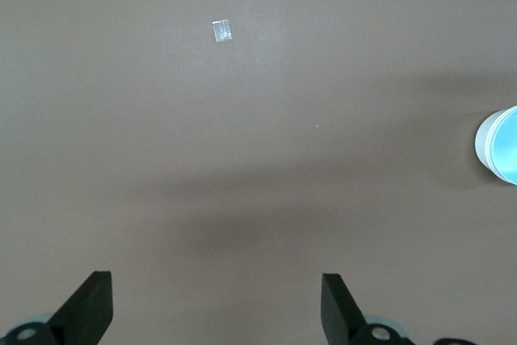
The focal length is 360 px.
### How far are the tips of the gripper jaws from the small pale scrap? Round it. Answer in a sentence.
Measured from the fingertips, the small pale scrap is 43 centimetres away.

